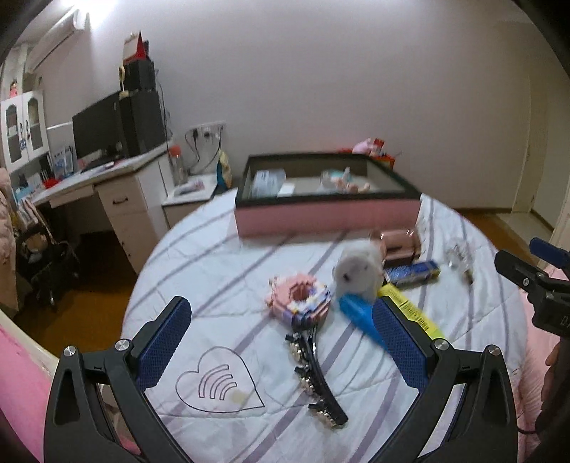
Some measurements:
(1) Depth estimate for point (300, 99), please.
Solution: approximately 117.2 centimetres
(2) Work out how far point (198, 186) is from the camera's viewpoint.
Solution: approximately 118.2 centimetres
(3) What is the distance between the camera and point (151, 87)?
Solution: approximately 91.6 centimetres
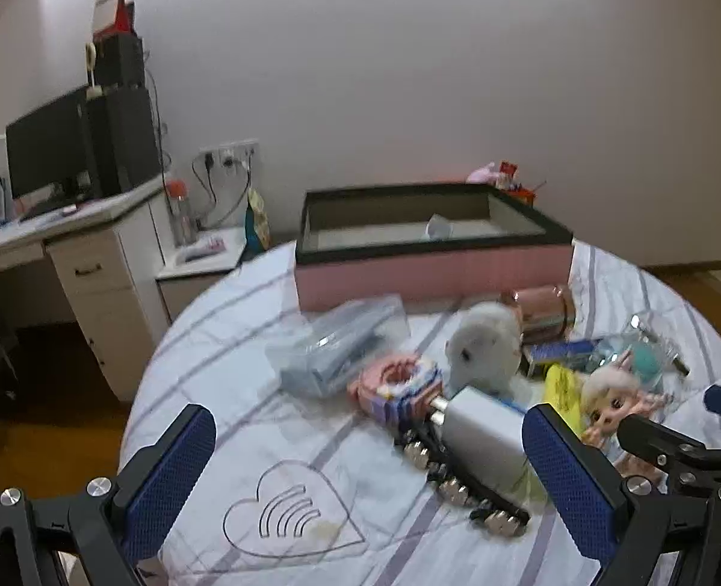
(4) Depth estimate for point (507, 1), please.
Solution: approximately 110.1 centimetres
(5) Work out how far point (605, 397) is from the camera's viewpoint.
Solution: approximately 16.8 centimetres
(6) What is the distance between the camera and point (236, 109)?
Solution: approximately 124.1 centimetres
